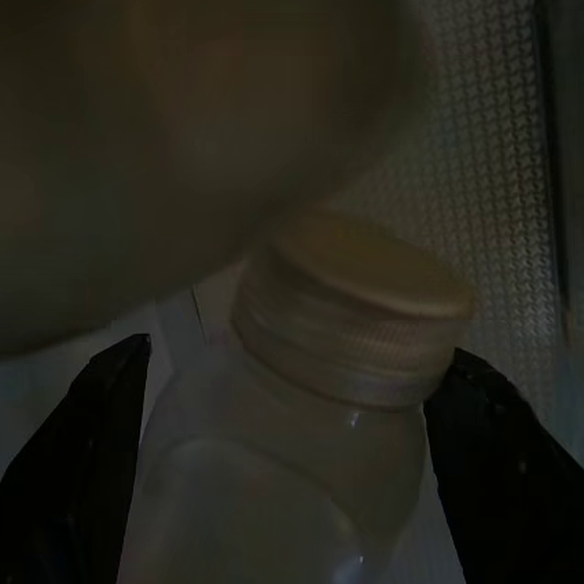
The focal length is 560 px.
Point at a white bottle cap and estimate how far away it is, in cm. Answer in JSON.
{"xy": [345, 308], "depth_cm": 8.1}
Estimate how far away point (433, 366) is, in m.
0.084
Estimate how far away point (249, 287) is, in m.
0.087
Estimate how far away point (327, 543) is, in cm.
9.1
